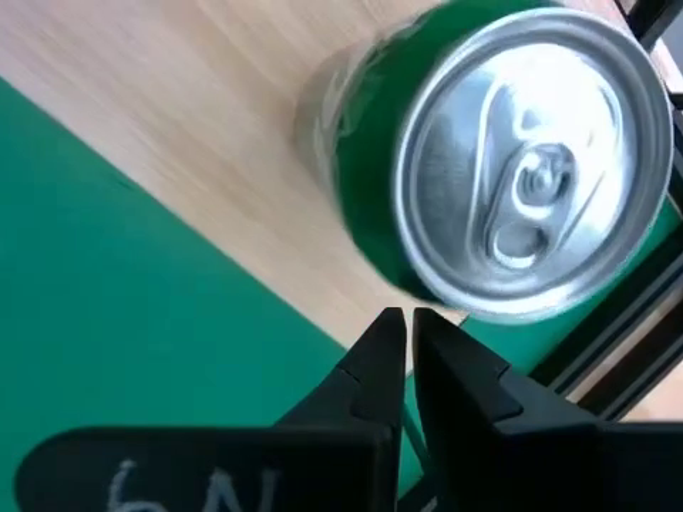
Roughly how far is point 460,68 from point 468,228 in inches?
1.08

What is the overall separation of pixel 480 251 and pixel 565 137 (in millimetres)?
26

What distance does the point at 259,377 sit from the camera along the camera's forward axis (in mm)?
254

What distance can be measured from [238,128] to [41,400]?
0.577ft

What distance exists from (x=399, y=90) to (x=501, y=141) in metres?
0.020

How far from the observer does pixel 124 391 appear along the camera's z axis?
0.813ft

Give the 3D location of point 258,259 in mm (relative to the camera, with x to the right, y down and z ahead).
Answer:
(-36, 1, 204)

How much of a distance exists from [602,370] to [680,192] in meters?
0.130

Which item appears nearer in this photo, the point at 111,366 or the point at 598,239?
the point at 598,239

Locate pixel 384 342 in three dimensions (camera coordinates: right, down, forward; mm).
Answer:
(8, 15, 83)

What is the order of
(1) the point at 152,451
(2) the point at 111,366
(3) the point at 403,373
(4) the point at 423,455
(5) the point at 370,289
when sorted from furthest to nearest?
(4) the point at 423,455 > (2) the point at 111,366 > (5) the point at 370,289 > (3) the point at 403,373 > (1) the point at 152,451

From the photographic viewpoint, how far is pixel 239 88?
181 millimetres

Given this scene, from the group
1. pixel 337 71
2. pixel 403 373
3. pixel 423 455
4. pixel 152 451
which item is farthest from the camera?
pixel 423 455

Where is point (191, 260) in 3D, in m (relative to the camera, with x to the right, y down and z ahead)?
(-0.067, 0.002, 0.215)

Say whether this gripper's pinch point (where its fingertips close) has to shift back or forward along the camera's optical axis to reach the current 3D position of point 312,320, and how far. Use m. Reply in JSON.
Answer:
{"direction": "forward", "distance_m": 0.111}

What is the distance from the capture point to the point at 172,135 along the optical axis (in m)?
0.182

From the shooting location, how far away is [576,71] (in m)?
0.081

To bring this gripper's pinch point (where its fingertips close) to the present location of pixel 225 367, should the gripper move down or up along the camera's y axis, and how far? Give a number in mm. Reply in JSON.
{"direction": "down", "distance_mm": 40}

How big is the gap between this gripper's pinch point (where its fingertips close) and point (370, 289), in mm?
110

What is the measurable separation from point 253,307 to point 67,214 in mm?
89

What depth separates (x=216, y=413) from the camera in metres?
0.262

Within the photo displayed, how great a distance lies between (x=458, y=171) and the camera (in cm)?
8.0

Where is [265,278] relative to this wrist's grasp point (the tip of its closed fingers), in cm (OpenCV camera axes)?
(-5.1, -0.8, 10.0)

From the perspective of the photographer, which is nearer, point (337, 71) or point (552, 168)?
point (552, 168)

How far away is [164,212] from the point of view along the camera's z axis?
200 millimetres

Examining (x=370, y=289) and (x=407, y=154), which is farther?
(x=370, y=289)

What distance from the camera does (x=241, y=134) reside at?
186 millimetres
